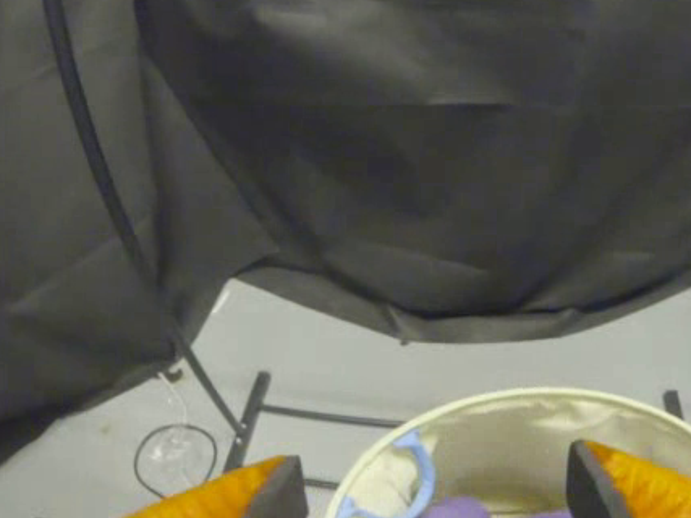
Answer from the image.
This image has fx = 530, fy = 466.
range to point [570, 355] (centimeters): 129.3
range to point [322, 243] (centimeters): 115.0
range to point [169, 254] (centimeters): 116.1
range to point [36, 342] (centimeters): 108.6
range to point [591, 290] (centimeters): 112.8
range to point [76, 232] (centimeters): 98.0
